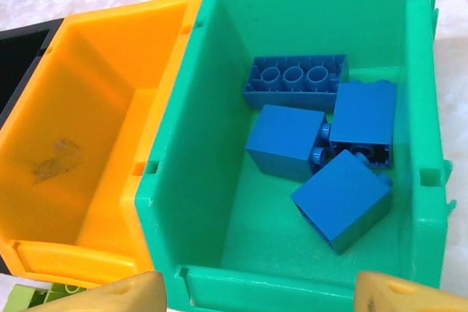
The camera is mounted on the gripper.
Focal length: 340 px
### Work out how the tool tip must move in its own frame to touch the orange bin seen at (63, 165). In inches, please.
5.4 inches left, 1.4 inches down, 5.8 inches forward.

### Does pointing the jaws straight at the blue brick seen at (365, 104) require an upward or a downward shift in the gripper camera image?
Up.

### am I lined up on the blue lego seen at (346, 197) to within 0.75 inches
No.

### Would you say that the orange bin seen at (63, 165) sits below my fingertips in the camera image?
No.

